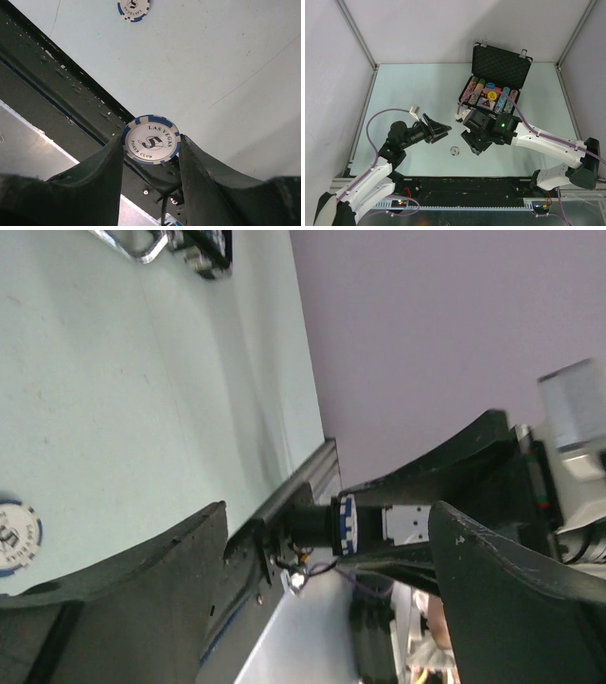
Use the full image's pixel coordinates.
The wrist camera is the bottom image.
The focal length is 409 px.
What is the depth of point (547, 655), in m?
0.067
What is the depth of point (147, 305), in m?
0.349
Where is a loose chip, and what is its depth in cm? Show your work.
Location: (0, 536)
Edges: (1, 503), (1, 576)
Size in the image = 576 - 503 = 73 px
Physical size ≈ 4.0 cm
Distance from the camera = focal length · physical size / size in the image = 409 · 4.0 / 73 = 22.4 cm
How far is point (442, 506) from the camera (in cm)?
13.3
